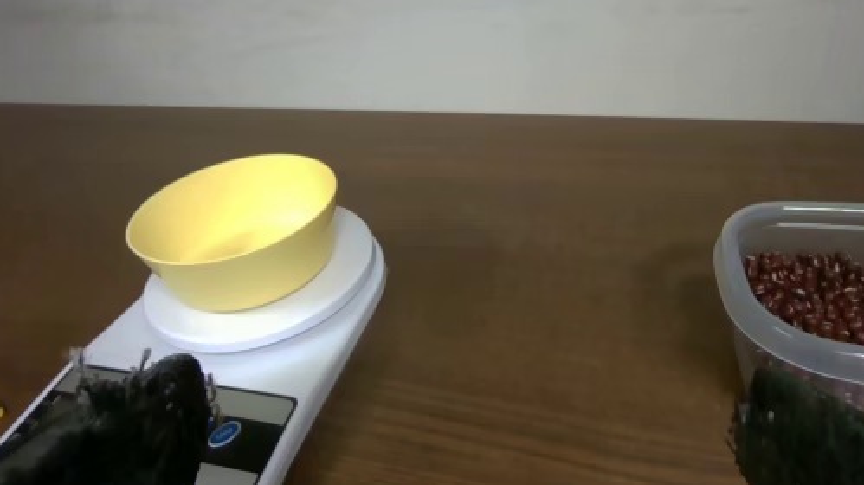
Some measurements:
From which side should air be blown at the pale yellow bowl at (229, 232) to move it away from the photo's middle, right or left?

right

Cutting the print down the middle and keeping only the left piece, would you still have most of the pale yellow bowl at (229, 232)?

yes

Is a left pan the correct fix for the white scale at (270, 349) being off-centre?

yes

